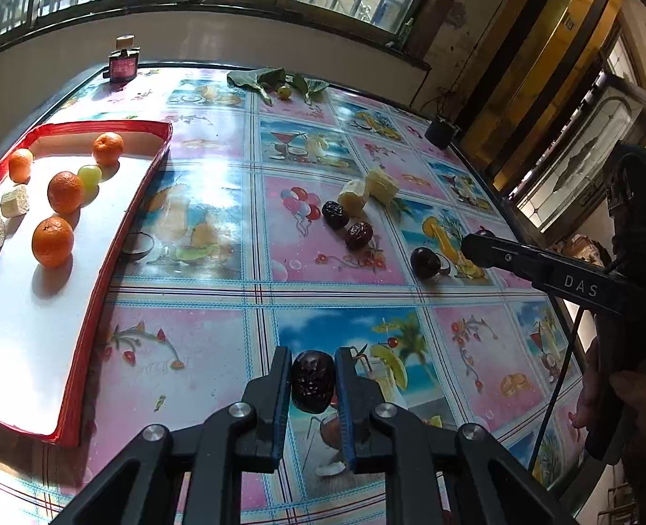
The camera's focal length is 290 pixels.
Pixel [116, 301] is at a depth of 16 centimeters.
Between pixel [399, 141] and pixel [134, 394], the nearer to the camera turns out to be pixel [134, 394].
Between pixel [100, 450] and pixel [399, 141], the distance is 57 centimeters.
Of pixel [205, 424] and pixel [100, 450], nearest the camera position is pixel [205, 424].
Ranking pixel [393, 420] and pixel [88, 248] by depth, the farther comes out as pixel [88, 248].
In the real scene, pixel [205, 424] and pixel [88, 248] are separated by 19 centimeters, point to point.
